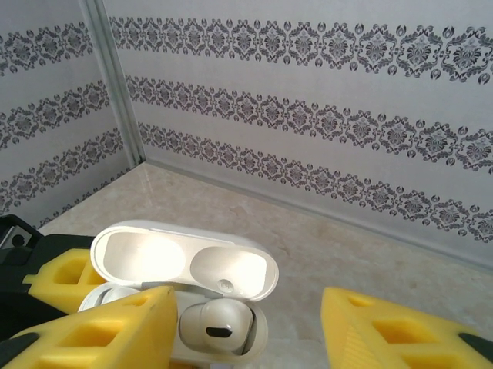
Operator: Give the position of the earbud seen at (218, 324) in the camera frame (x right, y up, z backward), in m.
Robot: (-0.009, -0.042, -0.093)
